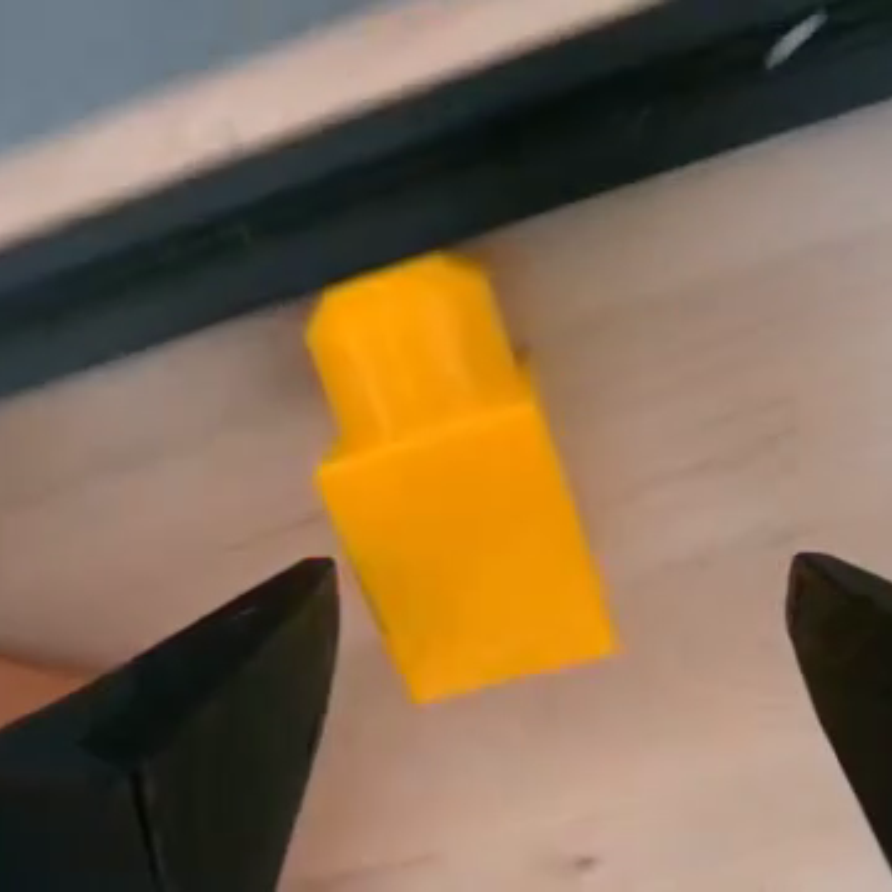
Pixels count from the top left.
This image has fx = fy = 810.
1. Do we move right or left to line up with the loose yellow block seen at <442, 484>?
Left
